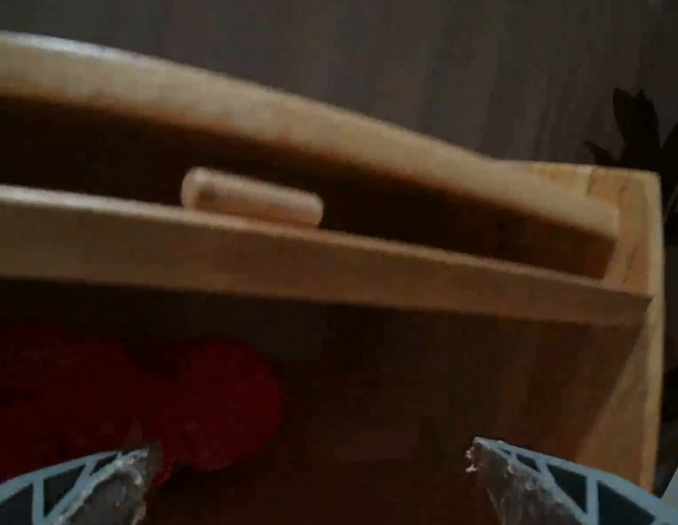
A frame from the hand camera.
dist the surface at <448, 343> to the surface at <65, 455>? [centimeters] No need to be exact. Format: JSON

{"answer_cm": 25}

Depth to the surface at <453, 17>, please. [centimeters] No need to be exact. Format: JSON

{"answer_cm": 110}

For my depth test, please say which of the surface at <274, 76> and the surface at <426, 352> is the farther object. Format: JSON

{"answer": "surface at <274, 76>"}

Measure how far the surface at <274, 76> and the surface at <427, 415> are from each other. [centimeters] No need to be exact. Format: JSON

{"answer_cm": 86}

Which one's further back, the surface at <324, 150> or the surface at <448, 343>? Format: JSON

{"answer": "surface at <448, 343>"}

